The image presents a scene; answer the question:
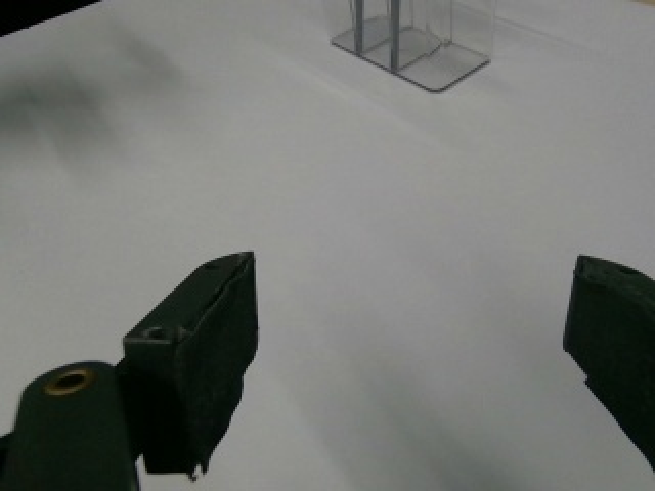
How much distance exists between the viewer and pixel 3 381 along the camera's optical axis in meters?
0.223

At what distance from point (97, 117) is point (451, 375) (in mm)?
339

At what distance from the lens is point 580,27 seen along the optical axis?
319 millimetres

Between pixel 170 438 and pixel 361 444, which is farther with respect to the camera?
pixel 361 444

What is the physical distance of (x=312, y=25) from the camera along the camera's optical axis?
1.319 feet

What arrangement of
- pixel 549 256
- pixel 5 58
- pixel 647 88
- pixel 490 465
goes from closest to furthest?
pixel 490 465
pixel 549 256
pixel 647 88
pixel 5 58

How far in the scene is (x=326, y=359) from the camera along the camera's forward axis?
0.628ft

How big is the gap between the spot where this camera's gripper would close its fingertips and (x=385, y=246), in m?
0.112

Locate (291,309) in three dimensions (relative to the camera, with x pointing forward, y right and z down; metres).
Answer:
(0.211, -0.016, 0.030)

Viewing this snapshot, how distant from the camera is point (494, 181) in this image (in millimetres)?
235

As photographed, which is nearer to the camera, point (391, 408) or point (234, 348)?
point (234, 348)

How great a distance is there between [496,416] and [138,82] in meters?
0.382

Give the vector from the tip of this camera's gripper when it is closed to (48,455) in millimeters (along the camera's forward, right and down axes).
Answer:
(-57, -51, 17)

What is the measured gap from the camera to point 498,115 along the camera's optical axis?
269 mm

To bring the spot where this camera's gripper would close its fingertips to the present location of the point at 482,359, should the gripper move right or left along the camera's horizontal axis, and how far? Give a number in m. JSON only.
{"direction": "right", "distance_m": 0.043}

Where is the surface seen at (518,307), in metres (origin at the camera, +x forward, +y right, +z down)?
(0.185, 0.083, 0.027)

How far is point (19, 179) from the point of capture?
33.5cm

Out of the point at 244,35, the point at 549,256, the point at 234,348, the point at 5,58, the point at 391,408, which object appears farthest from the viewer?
the point at 5,58

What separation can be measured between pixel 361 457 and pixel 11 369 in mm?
177

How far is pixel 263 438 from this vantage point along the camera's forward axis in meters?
0.176

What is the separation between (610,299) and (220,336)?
7.0 cm

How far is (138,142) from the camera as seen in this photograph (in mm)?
334

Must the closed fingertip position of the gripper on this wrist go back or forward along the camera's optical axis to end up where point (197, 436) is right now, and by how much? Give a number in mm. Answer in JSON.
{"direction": "back", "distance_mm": 40}

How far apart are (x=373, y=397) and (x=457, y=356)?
3.8 centimetres

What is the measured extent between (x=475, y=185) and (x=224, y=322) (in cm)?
19.0

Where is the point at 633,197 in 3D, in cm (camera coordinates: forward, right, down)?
(20.8, 15.3, -2.4)

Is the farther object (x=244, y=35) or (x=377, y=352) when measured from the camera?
(x=244, y=35)
